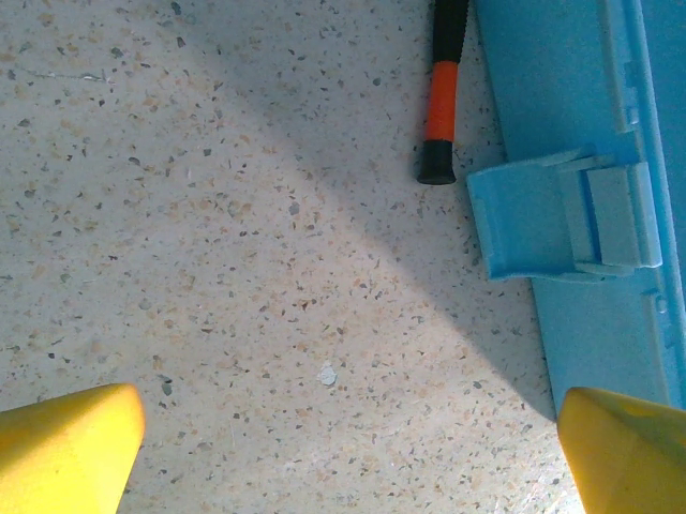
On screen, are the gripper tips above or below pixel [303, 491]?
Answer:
Above.
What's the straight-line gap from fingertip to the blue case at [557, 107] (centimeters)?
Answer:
About 12.6cm.
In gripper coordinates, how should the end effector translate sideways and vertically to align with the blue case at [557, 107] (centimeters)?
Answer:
7.3cm to the right, then 5.3cm up.
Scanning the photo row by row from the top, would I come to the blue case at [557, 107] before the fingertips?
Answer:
Yes.
